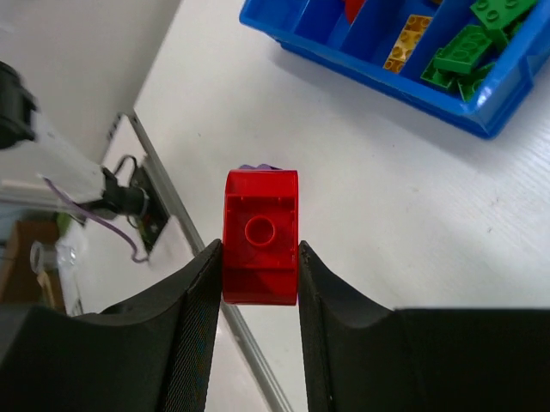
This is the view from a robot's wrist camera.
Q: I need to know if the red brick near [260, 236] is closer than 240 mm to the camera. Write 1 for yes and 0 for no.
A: 1
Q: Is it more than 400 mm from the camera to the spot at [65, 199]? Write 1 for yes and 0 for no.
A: 1
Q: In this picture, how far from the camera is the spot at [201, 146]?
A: Approximately 626 mm
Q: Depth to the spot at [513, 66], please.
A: Approximately 229 mm
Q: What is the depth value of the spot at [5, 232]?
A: Approximately 3588 mm
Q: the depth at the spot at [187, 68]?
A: Approximately 695 mm
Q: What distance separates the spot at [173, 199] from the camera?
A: Approximately 673 mm
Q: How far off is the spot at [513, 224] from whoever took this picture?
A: Approximately 287 mm
